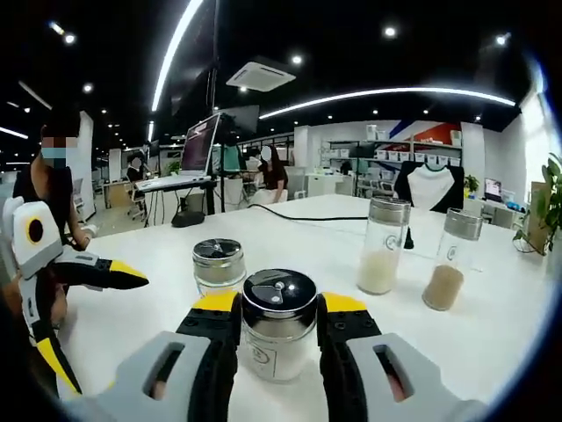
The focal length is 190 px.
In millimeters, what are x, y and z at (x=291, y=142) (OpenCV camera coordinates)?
(398, -2255, 5853)

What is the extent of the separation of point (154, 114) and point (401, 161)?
22.065 feet

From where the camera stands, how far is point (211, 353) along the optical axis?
0.049 m

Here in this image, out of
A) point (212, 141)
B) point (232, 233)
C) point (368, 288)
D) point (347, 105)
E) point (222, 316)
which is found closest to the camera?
point (222, 316)

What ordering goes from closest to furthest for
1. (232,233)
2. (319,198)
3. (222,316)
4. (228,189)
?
(222,316), (232,233), (319,198), (228,189)

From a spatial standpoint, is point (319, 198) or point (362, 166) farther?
point (362, 166)

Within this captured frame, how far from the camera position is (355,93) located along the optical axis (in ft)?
9.866

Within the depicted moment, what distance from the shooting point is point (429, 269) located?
236mm

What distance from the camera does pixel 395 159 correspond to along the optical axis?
3.975 m

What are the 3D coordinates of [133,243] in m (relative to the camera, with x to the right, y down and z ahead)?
(-0.337, 0.074, 0.326)

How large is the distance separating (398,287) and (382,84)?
4.121 m

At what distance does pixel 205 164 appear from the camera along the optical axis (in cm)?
60.0

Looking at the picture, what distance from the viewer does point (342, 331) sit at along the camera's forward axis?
0.211 feet

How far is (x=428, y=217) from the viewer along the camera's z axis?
57.2 centimetres

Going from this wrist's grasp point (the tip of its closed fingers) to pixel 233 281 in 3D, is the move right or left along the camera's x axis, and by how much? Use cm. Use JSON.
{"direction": "left", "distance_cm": 4.7}

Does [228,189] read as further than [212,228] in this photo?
Yes

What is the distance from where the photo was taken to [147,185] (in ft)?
1.657

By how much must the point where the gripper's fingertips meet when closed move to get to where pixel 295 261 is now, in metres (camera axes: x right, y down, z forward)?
(0.016, 0.030, 0.176)

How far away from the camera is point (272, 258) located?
0.316 metres

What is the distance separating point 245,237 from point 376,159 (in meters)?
4.971

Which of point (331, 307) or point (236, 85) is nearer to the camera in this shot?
point (331, 307)

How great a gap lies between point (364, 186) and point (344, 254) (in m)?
4.456

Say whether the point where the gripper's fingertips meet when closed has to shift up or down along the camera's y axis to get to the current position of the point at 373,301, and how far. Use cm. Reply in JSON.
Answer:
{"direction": "down", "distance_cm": 5.7}

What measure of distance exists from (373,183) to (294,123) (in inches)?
124.62

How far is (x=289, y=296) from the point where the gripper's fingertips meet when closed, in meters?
0.037

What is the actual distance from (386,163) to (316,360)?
5.123 metres

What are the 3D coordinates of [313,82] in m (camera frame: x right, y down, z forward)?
(0.726, -2.682, 3.143)
